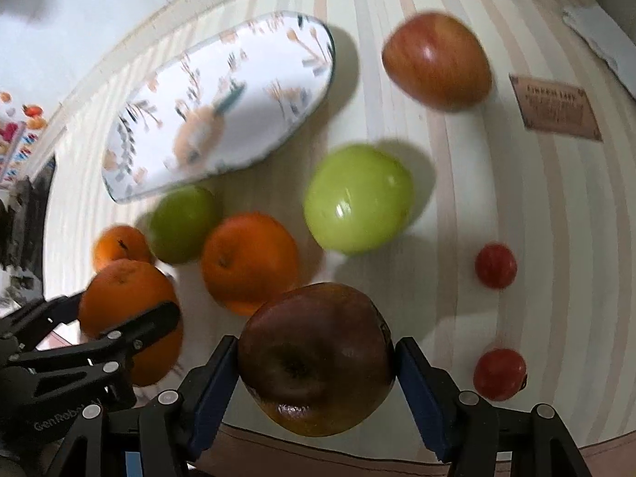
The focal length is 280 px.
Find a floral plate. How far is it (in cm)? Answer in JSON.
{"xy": [213, 111], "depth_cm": 20.7}
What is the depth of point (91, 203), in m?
0.298
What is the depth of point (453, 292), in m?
0.150
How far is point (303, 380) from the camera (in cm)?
8.7
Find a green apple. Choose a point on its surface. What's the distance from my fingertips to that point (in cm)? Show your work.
Where the fingertips would meet: pixel (319, 345), depth ≈ 12.9 cm
Green apple: pixel (359, 199), depth ≈ 12.3 cm
Forward = object depth - fingertip depth = 12.3 - 12.9 = -0.6 cm
Right of the fingertips ≈ 1.8 cm
Down from the fingertips ≈ -6.7 cm
Total distance = √(forward² + right² + down²) = √((-0.6)² + 1.8² + (-6.7)²) = 7.0 cm
